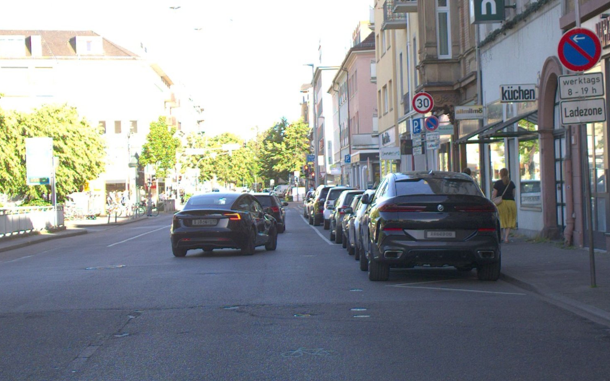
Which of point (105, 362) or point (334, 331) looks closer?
point (105, 362)

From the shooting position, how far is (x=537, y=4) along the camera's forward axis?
1330 inches

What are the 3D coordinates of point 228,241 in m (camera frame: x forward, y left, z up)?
(30.48, 1.65, -1.11)

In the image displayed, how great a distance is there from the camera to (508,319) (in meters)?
15.5

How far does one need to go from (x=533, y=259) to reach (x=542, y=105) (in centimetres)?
755

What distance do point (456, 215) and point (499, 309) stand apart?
4093 millimetres

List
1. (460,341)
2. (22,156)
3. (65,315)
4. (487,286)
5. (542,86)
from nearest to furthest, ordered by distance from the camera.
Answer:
1. (460,341)
2. (65,315)
3. (487,286)
4. (542,86)
5. (22,156)

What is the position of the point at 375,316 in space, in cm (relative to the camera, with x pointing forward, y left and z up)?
(1617, -81, -144)

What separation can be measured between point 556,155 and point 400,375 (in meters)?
21.4

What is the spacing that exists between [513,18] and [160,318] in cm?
1980

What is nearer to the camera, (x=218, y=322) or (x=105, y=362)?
(x=105, y=362)

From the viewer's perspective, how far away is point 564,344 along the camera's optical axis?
13134 millimetres

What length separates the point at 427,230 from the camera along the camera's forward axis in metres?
20.7

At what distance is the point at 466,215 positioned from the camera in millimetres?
20636

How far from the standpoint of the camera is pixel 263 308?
17477 mm

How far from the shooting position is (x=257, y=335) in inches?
558

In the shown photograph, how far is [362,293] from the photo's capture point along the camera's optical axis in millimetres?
19774

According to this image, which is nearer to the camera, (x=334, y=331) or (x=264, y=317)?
(x=334, y=331)

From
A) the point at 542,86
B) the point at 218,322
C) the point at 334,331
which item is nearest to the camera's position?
the point at 334,331

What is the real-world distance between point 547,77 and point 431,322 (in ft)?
59.8

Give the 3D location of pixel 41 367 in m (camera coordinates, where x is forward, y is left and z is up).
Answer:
(12.11, 2.28, -1.51)

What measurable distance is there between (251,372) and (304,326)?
368 cm

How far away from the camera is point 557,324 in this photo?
15.0 meters
